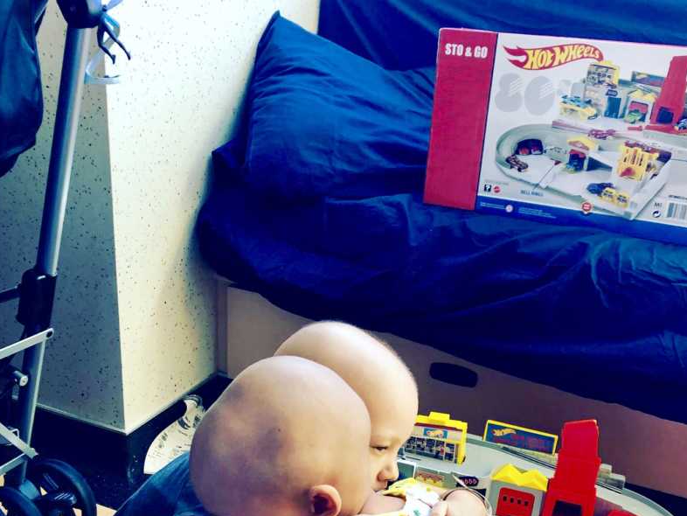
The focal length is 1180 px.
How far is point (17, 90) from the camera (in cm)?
158.5
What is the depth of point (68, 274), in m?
2.08
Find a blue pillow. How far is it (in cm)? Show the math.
Location: (333, 120)
Edge pixels: (249, 88), (426, 155)
Size in pixels = sqrt((426 - 249)**2 + (155 - 88)**2) = 189 px
True size ~ 35.4 cm
Distance from the camera = focal length * true size / size in pixels = 1180 * 35.4 / 189 = 221.0 cm
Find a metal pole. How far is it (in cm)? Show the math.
Location: (54, 205)
Edge pixels: (19, 482), (79, 31)
Size in pixels = sqrt((79 - 19)**2 + (482 - 31)**2) = 455 px
True size ~ 65.1 cm
Distance from the camera = focal length * true size / size in pixels = 1180 * 65.1 / 455 = 168.8 cm
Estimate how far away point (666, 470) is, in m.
2.11
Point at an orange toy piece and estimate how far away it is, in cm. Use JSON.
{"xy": [575, 471], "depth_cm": 189.9}
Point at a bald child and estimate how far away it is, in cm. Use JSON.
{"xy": [254, 511], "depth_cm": 127.7}
